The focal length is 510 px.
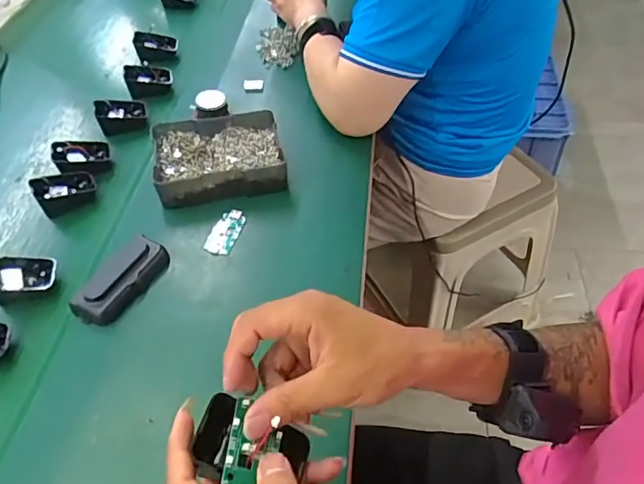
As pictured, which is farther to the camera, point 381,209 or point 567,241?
point 567,241

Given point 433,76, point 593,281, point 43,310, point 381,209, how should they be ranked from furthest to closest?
point 593,281 > point 381,209 > point 433,76 > point 43,310

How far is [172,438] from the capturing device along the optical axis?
294 mm

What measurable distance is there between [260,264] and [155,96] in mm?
377

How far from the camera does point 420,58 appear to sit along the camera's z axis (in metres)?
0.628

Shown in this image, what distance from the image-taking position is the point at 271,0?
2.771 feet

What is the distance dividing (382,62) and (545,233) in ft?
2.007

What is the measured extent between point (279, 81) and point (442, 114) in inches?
10.70

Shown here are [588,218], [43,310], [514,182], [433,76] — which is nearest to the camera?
[43,310]

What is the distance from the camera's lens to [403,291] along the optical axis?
1.399 meters

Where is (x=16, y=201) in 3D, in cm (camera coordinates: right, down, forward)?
(-39.5, -5.3, 67.2)

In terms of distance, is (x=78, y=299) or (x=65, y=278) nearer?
(x=78, y=299)

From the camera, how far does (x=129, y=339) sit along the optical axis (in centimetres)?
52.8

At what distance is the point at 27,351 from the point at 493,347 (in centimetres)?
45.7

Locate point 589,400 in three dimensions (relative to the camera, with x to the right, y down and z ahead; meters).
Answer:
(0.210, 0.124, 0.389)

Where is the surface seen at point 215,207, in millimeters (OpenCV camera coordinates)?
(-132, -44, 637)

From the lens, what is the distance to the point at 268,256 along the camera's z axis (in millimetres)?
603

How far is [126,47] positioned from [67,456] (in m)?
0.710

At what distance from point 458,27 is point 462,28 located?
27 mm

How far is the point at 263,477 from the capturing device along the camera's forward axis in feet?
0.931

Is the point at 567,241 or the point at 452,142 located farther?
the point at 567,241

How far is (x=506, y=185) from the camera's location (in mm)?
1046

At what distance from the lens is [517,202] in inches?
37.17
